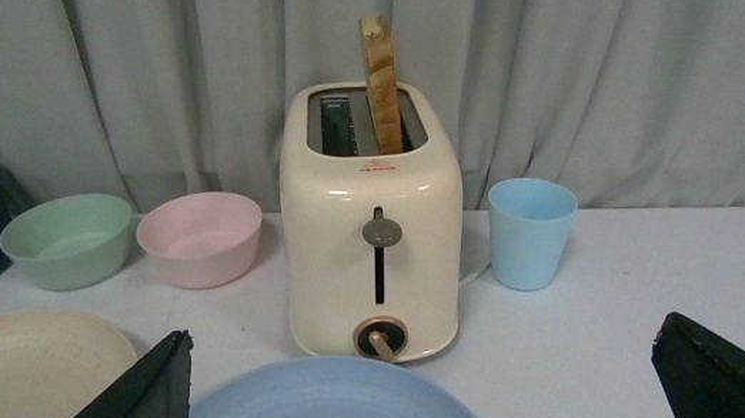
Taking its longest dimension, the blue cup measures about 10.2 centimetres.
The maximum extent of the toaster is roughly 17.8 centimetres.
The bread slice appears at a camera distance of 40.9 centimetres.
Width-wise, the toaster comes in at 12.0 centimetres.
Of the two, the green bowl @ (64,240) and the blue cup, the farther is the green bowl.
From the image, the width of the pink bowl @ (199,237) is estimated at 10.7 centimetres.
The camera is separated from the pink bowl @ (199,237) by 58.6 centimetres.
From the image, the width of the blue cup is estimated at 6.7 centimetres.
